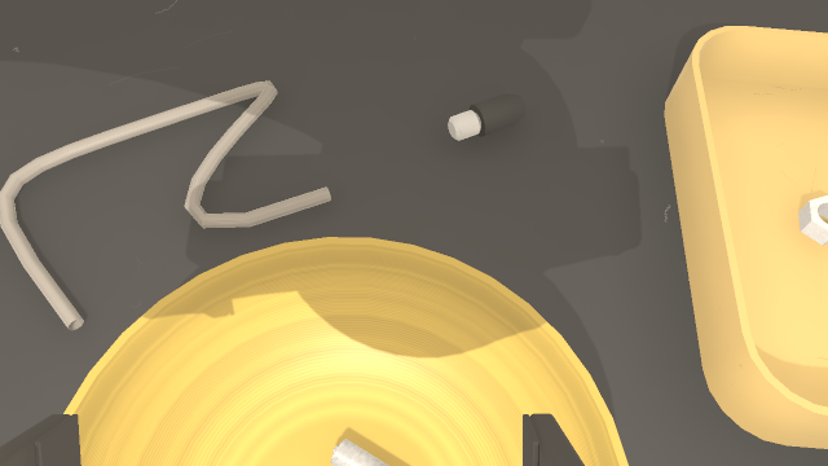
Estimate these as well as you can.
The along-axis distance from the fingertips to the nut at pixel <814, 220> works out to 7.3 in.
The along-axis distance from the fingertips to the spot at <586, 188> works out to 8.0 in.
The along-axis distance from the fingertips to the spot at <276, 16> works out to 10.2 in.
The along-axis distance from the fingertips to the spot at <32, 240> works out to 6.5 in.
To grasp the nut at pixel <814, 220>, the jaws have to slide right.
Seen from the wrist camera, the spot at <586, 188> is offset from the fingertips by 4.0 in right.
